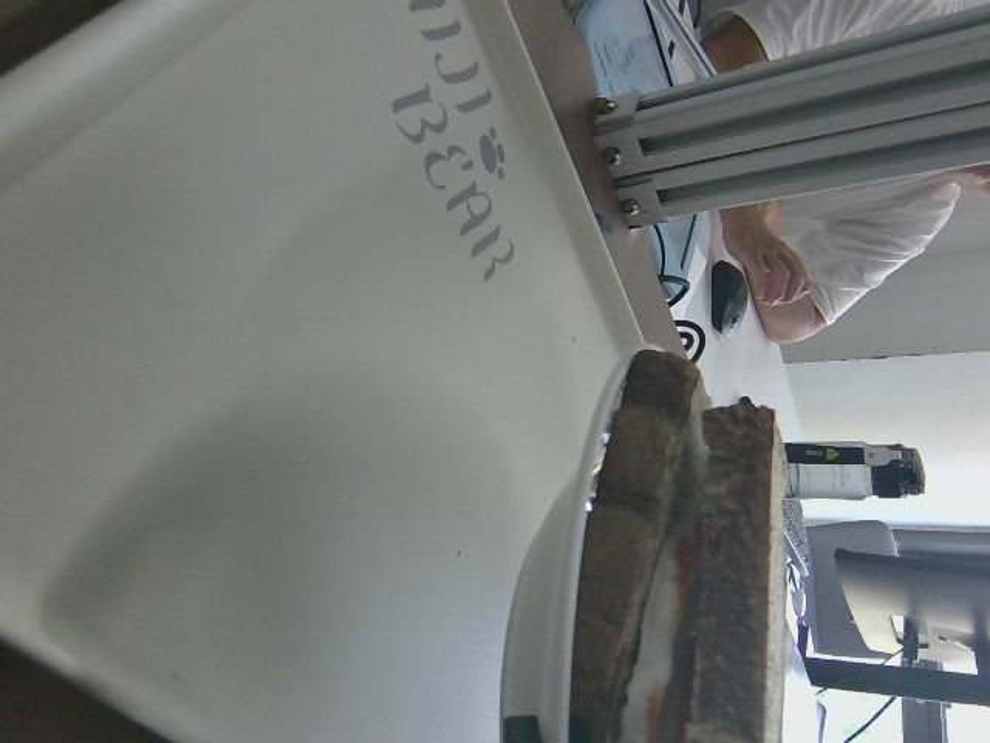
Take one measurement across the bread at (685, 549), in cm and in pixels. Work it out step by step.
Physical size: about 4.3 cm
Endpoints: (584, 545), (782, 553)
Size in the image = sqrt((782 - 584)^2 + (553 - 545)^2) = 198 px
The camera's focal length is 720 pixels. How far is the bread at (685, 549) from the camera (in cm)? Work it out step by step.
Depth = focal length * physical size / size in the image = 720 * 4.3 / 198 = 15.6 cm
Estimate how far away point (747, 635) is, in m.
0.14
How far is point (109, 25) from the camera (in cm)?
14.5
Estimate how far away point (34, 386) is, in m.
0.14
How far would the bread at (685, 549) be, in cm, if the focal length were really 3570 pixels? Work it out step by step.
Depth = focal length * physical size / size in the image = 3570 * 4.3 / 198 = 77.5 cm
